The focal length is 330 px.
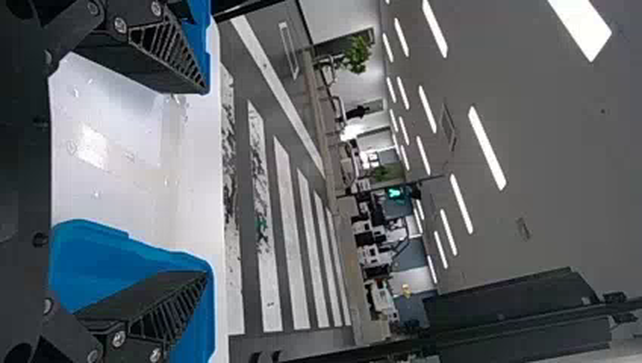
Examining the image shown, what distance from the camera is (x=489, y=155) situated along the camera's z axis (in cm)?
451.9

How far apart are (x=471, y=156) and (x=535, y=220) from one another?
1960 millimetres

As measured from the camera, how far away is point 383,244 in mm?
9763

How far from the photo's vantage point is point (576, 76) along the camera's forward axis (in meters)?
2.495

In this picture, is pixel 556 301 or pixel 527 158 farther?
pixel 527 158

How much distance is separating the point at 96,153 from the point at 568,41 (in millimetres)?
3171

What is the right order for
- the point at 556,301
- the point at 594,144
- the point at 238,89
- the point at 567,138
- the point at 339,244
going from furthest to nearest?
the point at 339,244 → the point at 238,89 → the point at 567,138 → the point at 594,144 → the point at 556,301

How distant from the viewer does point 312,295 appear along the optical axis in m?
4.033

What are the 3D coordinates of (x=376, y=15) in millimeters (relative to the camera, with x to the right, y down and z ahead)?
(1253, -4111, 8180)

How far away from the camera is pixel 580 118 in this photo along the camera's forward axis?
8.395 ft

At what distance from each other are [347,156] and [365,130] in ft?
2.786

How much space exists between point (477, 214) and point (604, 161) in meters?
3.577

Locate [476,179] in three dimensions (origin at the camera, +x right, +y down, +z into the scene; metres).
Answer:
(2.537, -0.013, 5.541)

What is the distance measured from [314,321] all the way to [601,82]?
11.419 ft

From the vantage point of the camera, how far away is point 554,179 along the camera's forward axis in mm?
3117

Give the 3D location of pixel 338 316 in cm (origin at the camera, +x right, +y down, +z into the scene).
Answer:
(19.4, 215.9, 516.3)

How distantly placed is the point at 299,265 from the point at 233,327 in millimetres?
1713

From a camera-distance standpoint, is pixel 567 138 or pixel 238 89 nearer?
pixel 567 138

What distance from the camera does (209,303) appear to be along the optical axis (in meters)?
0.447

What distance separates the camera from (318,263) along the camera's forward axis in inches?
186.69

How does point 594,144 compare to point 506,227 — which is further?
point 506,227

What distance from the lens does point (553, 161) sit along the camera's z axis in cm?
306.5

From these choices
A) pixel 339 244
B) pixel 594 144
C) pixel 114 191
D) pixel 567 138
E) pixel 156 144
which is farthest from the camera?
pixel 339 244
